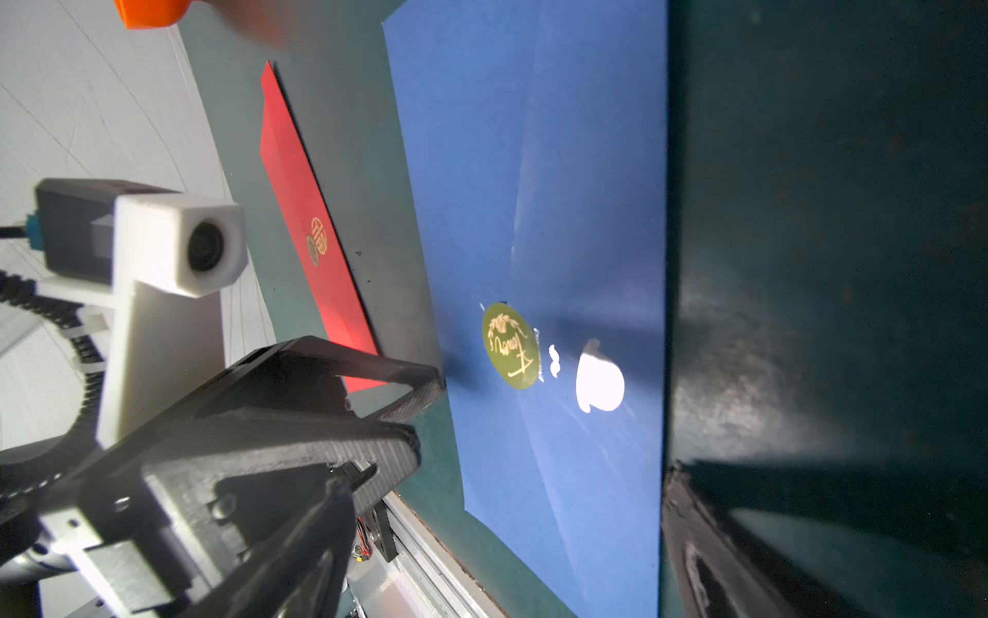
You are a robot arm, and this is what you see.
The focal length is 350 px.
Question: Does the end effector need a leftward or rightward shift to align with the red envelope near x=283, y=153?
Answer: left

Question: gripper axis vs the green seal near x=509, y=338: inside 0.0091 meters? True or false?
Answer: false

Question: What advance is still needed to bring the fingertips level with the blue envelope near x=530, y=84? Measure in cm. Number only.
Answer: 4.8

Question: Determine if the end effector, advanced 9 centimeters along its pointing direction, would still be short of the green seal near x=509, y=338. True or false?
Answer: false

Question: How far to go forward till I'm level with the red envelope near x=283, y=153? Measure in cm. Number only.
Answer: 22.1

